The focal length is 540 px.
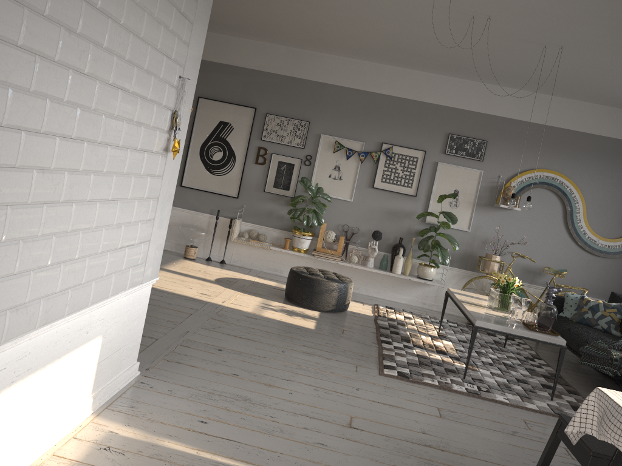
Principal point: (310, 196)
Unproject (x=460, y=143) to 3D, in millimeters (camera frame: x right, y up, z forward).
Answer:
(1926, 680, 6912)

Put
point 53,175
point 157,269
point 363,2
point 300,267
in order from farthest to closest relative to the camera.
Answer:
point 300,267
point 363,2
point 157,269
point 53,175

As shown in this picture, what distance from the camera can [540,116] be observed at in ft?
22.4

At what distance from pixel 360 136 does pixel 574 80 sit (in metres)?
2.57

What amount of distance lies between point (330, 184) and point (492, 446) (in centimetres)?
429

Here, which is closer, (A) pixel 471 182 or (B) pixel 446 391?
(B) pixel 446 391

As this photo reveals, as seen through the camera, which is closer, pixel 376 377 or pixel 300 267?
pixel 376 377

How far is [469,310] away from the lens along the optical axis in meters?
4.63

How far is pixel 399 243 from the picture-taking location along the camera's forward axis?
690 centimetres

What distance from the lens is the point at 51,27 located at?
171cm

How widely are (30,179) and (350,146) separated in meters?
5.51

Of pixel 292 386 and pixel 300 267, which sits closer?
pixel 292 386

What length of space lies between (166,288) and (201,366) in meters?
1.92

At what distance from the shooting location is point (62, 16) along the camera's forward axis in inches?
68.9

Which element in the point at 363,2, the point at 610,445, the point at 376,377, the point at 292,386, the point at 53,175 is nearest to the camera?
the point at 53,175

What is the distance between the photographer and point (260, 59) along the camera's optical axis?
7.17 m

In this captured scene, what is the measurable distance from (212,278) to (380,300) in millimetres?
2194

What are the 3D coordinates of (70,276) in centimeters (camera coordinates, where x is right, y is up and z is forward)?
(-96, -32, 215)

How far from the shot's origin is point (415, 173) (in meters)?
6.97

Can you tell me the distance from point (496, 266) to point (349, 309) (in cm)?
201

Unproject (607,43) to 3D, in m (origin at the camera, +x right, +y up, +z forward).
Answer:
(2.55, 1.31, 4.61)

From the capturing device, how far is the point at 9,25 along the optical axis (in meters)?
1.52

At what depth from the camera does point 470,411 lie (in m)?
3.70
